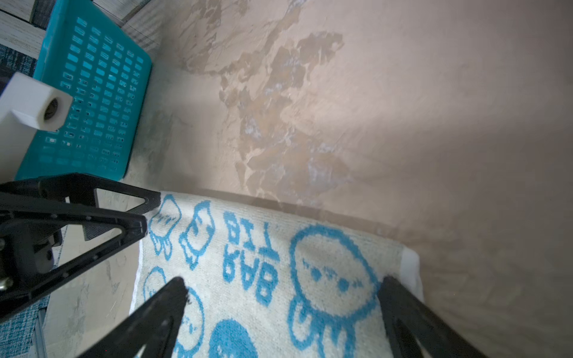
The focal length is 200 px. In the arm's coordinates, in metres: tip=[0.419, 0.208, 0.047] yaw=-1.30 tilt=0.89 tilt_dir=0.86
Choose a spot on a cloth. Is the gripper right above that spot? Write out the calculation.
Cloth: pixel (263, 248)
Going straight down, the gripper lands at: (311, 277)
Error right in the picture ≈ -0.037 m
Error up in the picture ≈ 0.013 m
Picture right, in the arm's axes = (cos(yaw), sin(yaw)) = (cos(-1.30), sin(-1.30)) = (0.267, -0.964)
Picture up, in the arm's axes = (-sin(yaw), cos(yaw)) = (0.964, 0.267)
Move = error right * picture right + error up * picture up = -0.037 * (0.267, -0.964) + 0.013 * (0.964, 0.267) = (0.003, 0.039) m
Goal = tip + move = (0.419, 0.208) + (0.003, 0.039) = (0.422, 0.247) m
Length of the move = sqrt(0.003^2 + 0.039^2) = 0.039 m
Lined up (within 0.02 m)? 0.039 >= 0.02, so no
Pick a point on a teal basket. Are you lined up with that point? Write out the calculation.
Teal basket: pixel (93, 93)
Going straight down, the gripper lands at: (311, 277)
Error right in the picture ≈ -0.277 m
Error up in the picture ≈ 0.188 m
Picture right, in the arm's axes = (cos(yaw), sin(yaw)) = (cos(-1.30), sin(-1.30)) = (0.267, -0.964)
Picture up, in the arm's axes = (-sin(yaw), cos(yaw)) = (0.964, 0.267)
Move = error right * picture right + error up * picture up = -0.277 * (0.267, -0.964) + 0.188 * (0.964, 0.267) = (0.107, 0.317) m
Goal = tip + move = (0.419, 0.208) + (0.107, 0.317) = (0.526, 0.525) m
Length of the move = sqrt(0.107^2 + 0.317^2) = 0.335 m
Lined up (within 0.02 m)? 0.335 >= 0.02, so no
